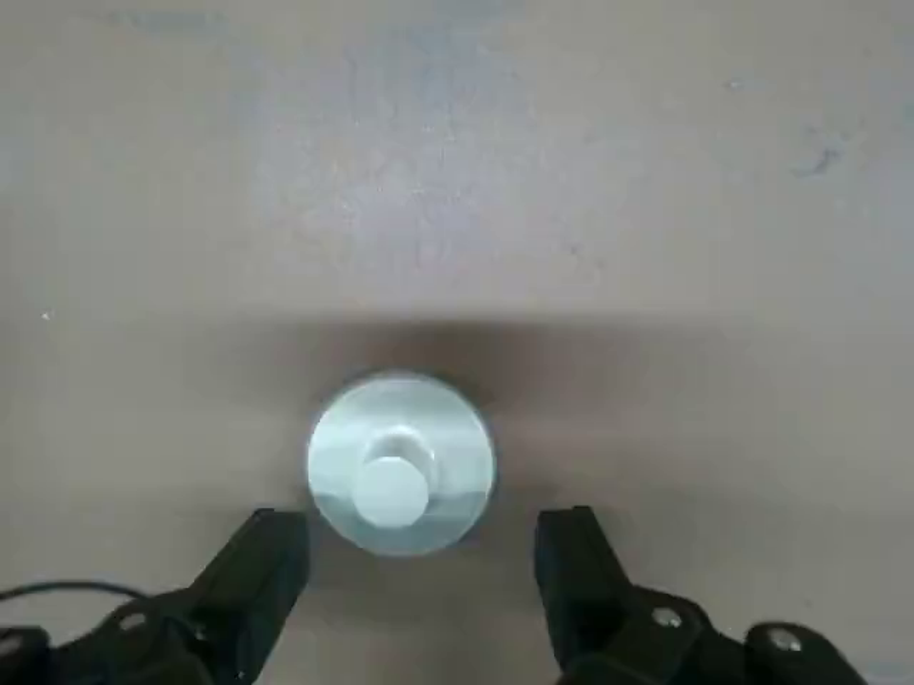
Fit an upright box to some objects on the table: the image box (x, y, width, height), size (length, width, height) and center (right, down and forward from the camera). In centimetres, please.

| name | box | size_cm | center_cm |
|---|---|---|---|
| round silver metal knob | [304, 372, 192, 185] | [5.8, 5.8, 2.5] | [-1.8, 4.0, 17.1] |

